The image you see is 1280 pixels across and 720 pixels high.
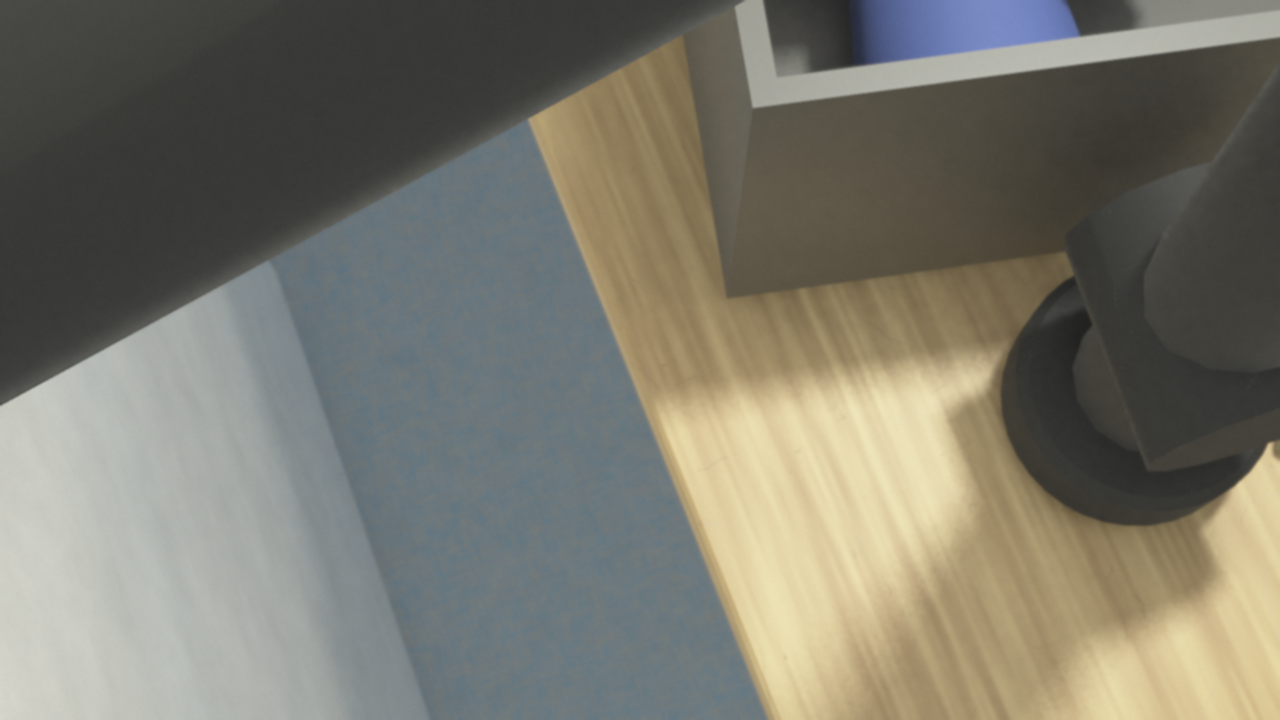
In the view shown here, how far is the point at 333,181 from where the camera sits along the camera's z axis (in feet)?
0.60

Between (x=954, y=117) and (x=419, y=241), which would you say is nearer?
(x=954, y=117)

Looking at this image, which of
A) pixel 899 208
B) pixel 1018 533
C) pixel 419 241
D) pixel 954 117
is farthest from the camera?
pixel 419 241

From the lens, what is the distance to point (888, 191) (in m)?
0.56

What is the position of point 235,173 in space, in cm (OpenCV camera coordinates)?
(-4.2, -1.9, 17.7)

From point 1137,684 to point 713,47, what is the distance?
270 millimetres

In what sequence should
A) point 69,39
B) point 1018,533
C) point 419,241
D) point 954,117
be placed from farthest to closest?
point 419,241
point 1018,533
point 954,117
point 69,39

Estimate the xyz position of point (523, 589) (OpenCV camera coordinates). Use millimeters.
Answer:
(-105, 207, 1540)

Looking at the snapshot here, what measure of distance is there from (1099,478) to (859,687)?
0.367 ft

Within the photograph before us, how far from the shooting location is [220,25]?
0.17 meters

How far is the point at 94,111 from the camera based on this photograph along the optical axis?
17.2 centimetres

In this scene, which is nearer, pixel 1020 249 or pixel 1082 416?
pixel 1082 416

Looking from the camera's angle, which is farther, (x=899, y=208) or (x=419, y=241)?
(x=419, y=241)

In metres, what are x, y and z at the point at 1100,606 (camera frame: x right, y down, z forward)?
(0.166, 0.089, 0.614)

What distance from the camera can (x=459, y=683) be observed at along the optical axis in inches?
59.72

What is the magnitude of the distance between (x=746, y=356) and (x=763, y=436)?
3.2 centimetres

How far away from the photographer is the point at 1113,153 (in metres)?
0.56

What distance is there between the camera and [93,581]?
0.55 meters

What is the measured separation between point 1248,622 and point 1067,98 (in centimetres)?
22.0

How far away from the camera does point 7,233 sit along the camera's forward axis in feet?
0.60

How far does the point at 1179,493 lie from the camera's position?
0.59 metres

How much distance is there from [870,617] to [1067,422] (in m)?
0.10

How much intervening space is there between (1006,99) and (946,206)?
3.31 inches
